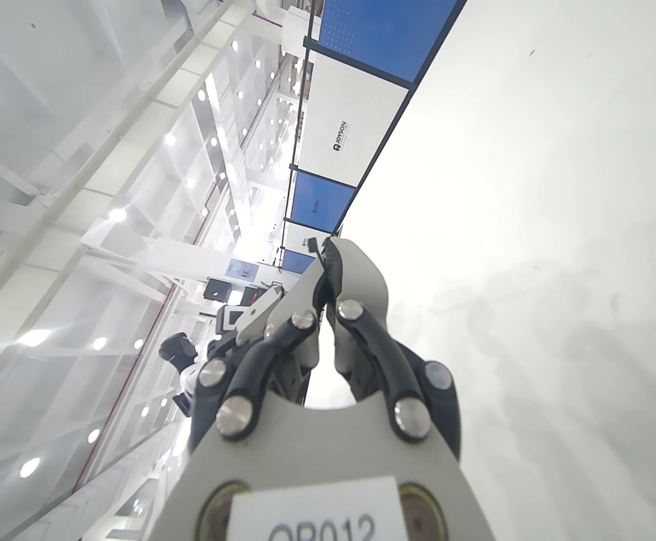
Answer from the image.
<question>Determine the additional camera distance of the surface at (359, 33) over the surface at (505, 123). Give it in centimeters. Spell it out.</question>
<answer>One hundred sixty-three centimetres</answer>
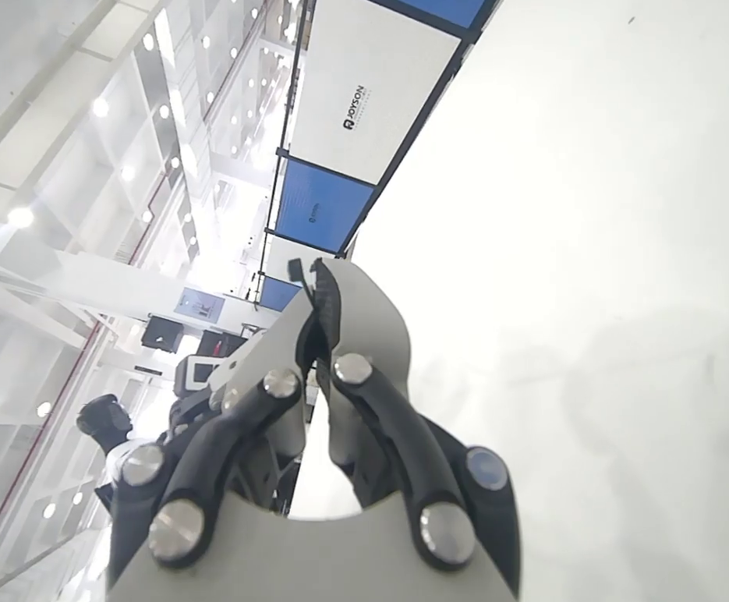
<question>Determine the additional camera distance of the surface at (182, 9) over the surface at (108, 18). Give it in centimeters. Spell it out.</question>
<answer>Eighty-eight centimetres</answer>
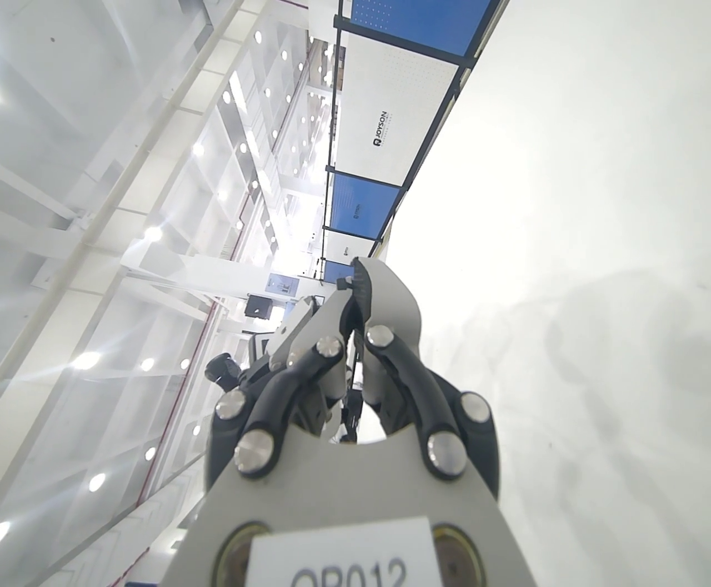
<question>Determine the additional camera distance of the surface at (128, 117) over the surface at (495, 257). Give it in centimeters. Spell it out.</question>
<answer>Four hundred sixty centimetres</answer>
